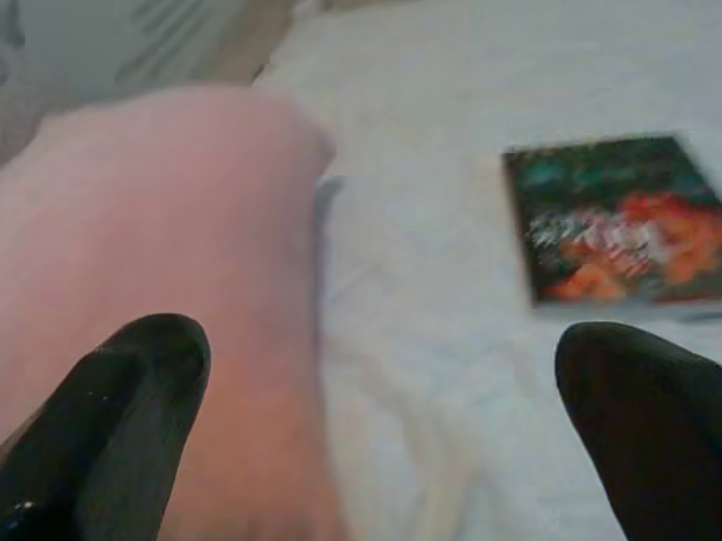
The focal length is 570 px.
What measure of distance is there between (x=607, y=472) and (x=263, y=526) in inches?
6.76

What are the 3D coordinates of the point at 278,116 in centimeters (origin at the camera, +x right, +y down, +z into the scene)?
(-6.3, -11.9, 43.9)

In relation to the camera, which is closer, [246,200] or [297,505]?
[297,505]

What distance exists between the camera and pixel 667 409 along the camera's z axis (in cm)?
7.3

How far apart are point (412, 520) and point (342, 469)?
0.152 feet

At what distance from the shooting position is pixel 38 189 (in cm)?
30.6

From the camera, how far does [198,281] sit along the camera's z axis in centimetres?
26.6

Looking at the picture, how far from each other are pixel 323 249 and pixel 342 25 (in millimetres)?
700

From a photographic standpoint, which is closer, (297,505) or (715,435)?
(715,435)

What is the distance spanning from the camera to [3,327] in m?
0.229

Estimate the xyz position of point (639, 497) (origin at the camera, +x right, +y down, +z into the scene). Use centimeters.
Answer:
(3.9, 3.2, 8.0)

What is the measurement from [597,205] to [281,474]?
1.057 feet

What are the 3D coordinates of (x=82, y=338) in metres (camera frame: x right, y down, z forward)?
(-0.115, 0.028, 0.230)

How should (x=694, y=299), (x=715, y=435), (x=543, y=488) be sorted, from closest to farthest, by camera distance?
(x=715, y=435) < (x=543, y=488) < (x=694, y=299)

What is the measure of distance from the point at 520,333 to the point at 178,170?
0.229 meters

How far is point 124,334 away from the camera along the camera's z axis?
8.9cm

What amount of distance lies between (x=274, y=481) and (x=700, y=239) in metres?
0.326

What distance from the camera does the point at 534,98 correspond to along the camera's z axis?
25.12 inches

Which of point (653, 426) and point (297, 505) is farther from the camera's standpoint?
point (297, 505)

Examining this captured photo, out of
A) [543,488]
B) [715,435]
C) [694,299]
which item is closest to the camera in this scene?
[715,435]

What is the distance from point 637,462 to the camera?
0.080 m

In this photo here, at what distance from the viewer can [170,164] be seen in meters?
0.327

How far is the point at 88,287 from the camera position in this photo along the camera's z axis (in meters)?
0.244
